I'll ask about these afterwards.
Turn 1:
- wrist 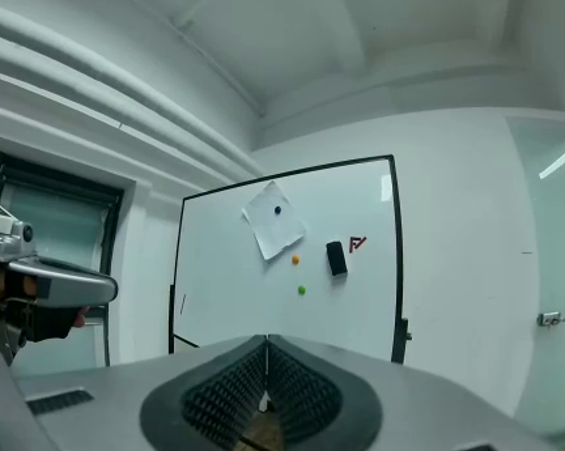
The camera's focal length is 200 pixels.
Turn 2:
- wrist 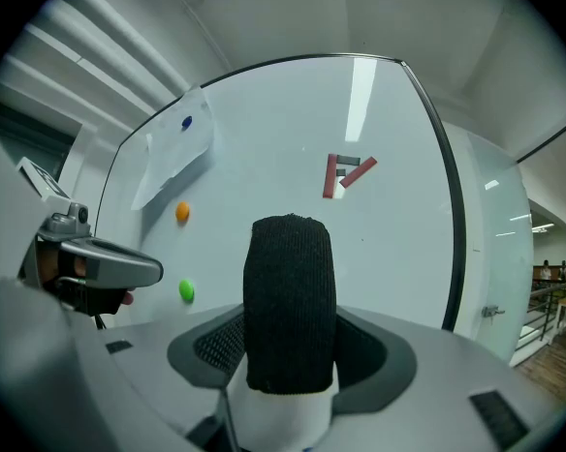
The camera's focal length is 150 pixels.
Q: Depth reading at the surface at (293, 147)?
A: 17.5 centimeters
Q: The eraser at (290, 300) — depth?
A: 7.2 centimeters
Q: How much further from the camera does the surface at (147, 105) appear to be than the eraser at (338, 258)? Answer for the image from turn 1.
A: 10.0 centimeters
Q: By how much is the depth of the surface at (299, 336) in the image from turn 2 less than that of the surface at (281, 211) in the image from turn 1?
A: 78.0 centimeters
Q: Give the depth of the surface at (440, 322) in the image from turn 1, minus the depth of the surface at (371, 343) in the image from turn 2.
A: 92.3 centimeters
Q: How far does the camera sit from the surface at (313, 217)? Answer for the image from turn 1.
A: 77.6 centimeters
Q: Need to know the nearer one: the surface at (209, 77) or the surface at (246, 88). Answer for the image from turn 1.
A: The surface at (209, 77)
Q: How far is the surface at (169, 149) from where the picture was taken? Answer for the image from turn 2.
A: 26.0 centimeters
